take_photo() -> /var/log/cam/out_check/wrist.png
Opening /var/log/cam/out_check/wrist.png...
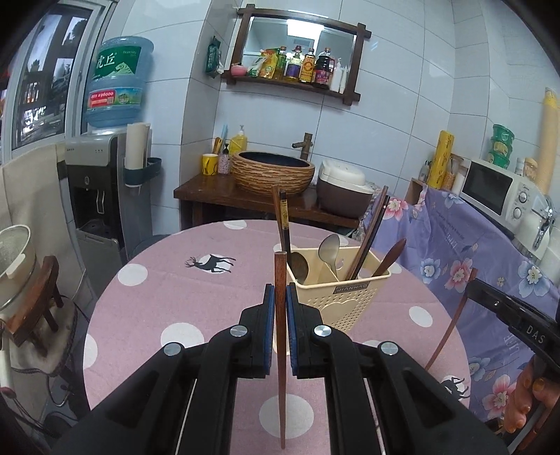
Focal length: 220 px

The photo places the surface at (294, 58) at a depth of 0.834 meters.
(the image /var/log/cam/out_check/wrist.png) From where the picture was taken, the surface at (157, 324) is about 0.283 meters away.
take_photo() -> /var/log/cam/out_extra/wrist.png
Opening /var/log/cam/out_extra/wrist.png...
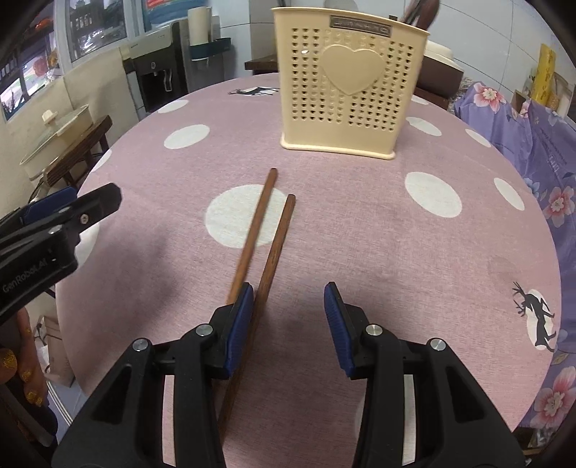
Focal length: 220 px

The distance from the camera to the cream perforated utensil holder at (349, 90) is 0.168 meters.
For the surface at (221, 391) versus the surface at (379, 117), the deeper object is the surface at (379, 117).
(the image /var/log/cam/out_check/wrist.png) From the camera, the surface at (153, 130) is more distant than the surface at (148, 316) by 0.442 meters.
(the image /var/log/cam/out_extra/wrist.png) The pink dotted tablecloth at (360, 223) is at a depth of 0.166 meters.
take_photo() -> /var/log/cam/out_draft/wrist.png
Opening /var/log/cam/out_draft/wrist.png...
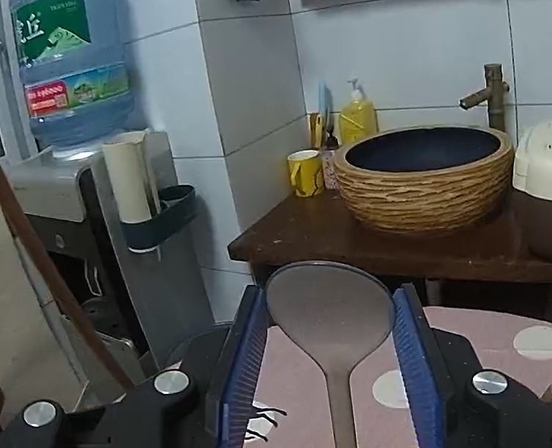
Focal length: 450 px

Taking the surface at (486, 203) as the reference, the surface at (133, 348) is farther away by 0.203 meters.
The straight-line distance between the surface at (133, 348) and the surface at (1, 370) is 0.392 meters.
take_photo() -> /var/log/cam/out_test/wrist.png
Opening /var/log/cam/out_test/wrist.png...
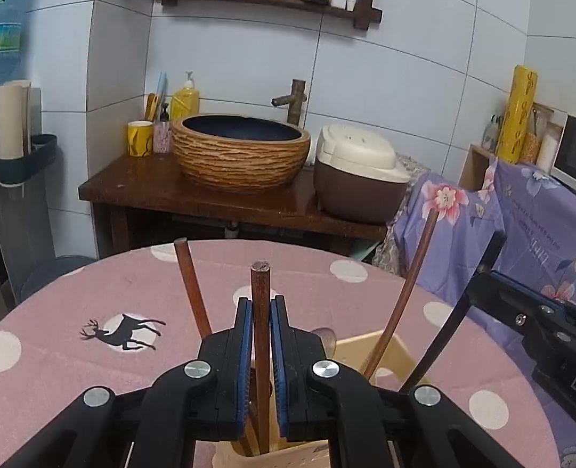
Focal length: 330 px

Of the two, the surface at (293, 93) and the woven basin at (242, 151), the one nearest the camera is the woven basin at (242, 151).
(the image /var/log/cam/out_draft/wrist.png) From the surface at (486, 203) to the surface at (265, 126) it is 0.566 meters.
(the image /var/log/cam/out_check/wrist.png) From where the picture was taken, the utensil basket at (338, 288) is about 0.229 meters away.
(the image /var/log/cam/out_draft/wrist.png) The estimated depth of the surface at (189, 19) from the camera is 0.865 meters.
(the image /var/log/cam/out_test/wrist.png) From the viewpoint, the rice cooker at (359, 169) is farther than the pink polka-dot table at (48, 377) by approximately 0.412 meters.
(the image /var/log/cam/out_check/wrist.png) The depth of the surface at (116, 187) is 0.599 meters.
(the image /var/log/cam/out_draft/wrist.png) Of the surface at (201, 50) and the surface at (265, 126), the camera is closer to the surface at (201, 50).
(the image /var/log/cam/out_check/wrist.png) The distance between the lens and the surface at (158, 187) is 0.856 meters.
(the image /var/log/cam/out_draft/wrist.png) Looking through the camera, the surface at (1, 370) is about 0.957 meters away.
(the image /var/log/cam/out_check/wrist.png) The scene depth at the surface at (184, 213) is 0.935 meters.
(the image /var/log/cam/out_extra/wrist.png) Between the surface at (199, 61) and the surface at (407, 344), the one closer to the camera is the surface at (407, 344).
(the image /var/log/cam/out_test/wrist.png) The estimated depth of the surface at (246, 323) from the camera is 0.101 meters.
